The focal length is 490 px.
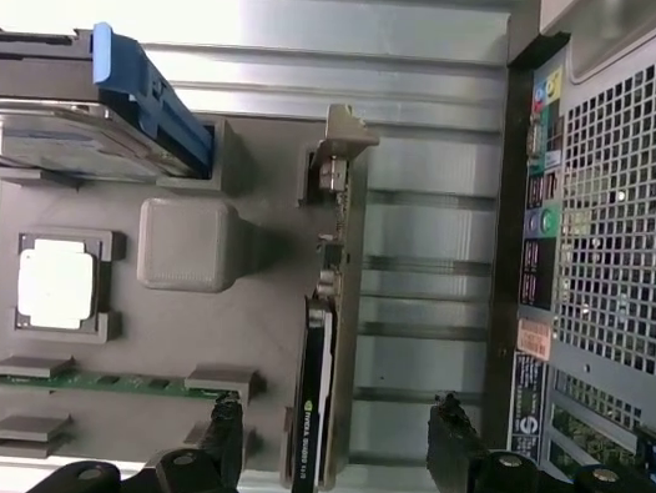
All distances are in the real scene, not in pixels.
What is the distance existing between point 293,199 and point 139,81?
153mm

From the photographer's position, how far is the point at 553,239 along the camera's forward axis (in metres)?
0.25

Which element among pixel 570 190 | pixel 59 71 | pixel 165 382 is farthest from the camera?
pixel 165 382

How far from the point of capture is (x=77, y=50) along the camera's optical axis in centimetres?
14.0

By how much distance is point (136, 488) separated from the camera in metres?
0.10

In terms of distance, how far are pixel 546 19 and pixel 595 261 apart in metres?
0.12

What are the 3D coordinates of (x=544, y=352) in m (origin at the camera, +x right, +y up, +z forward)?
(0.108, -0.053, 0.246)

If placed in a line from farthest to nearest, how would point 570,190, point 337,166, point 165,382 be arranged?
1. point 165,382
2. point 570,190
3. point 337,166

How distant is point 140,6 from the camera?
11.71 inches

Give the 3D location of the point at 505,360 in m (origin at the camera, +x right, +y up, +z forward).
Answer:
(0.102, -0.065, 0.282)

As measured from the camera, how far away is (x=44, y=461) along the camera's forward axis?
0.952 feet

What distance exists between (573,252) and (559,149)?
0.06 meters

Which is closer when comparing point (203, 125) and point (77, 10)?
point (203, 125)

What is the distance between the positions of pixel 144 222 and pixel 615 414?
0.613 feet

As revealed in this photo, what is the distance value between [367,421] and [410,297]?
8.0 centimetres

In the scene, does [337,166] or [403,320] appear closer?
[337,166]

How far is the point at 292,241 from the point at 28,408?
0.19 meters

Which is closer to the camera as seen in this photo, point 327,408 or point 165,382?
point 327,408

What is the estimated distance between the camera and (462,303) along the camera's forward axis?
0.977 ft

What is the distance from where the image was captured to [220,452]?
0.11 metres

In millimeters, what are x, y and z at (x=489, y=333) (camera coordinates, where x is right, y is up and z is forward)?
(93, -50, 283)

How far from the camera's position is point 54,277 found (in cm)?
27.1

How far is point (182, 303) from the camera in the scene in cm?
28.8
